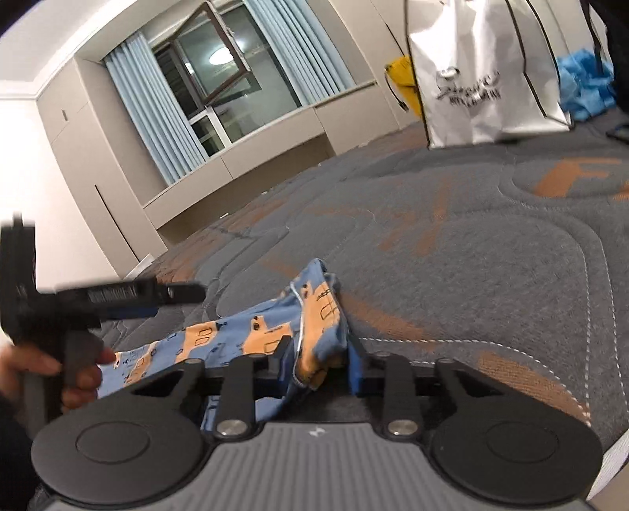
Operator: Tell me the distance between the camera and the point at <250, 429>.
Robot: 5.8 centimeters
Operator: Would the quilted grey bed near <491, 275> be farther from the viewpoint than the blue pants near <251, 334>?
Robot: no
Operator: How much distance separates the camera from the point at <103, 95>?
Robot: 154.9 centimeters
